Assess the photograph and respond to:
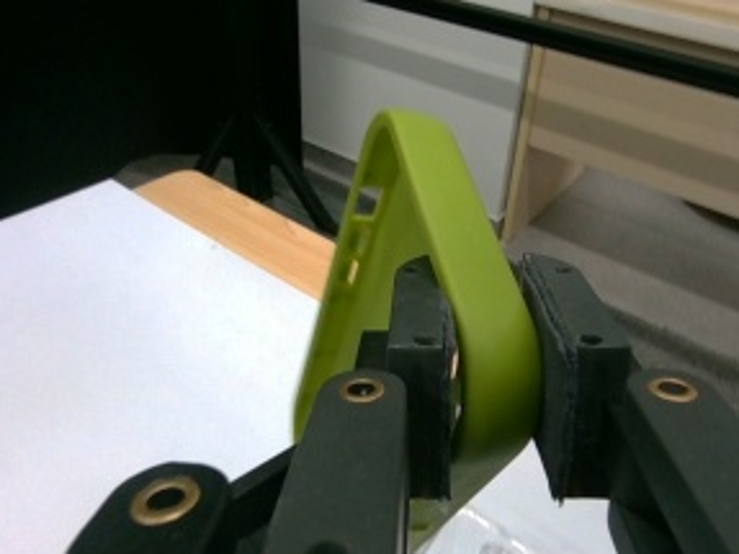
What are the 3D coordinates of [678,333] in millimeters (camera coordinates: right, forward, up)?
(792, 1353, -146)

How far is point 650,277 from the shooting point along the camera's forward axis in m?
1.530

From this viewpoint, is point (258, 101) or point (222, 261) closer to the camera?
point (222, 261)

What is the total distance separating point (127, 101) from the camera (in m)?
1.422

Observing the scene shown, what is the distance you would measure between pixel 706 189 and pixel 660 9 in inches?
16.33

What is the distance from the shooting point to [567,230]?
1719mm

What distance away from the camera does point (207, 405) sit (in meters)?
0.427

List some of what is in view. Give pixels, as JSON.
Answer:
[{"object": "lime-green case", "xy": [457, 307]}]

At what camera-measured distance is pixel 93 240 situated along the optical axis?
1.942 ft

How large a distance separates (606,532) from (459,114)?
1323mm

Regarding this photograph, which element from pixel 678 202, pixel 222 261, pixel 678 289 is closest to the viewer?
pixel 222 261

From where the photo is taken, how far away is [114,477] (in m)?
0.384

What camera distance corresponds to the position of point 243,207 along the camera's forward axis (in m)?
0.679

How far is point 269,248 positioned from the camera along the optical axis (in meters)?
0.615

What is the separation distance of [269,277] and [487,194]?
45.95 inches

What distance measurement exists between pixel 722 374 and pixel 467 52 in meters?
1.012

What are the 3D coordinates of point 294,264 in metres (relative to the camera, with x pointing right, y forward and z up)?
(-0.075, 0.593, 0.014)

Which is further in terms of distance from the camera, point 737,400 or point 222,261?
point 737,400
